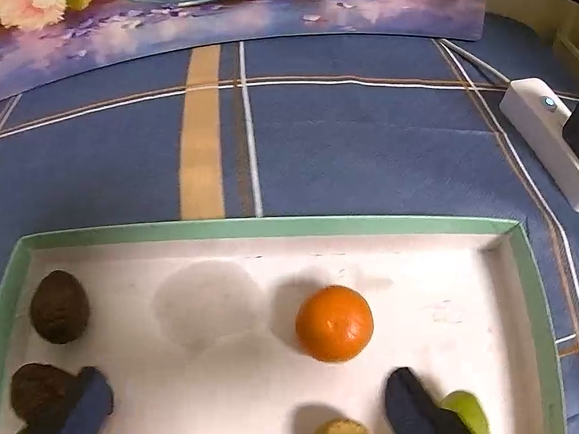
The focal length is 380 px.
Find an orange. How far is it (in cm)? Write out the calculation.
Position in the image: (333, 324)
Edge pixels: (297, 336), (370, 312)
Apparent span = √((370 - 297)² + (336 - 312)²) = 77 px
Actual span ≈ 3.5 cm
Depth = focal length · actual span / apparent span = 380 · 3.5 / 77 = 17.3 cm
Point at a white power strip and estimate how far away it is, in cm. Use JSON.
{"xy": [531, 104], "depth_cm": 21.7}
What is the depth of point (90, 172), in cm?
25.0
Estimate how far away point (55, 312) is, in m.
0.18
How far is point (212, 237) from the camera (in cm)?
20.1
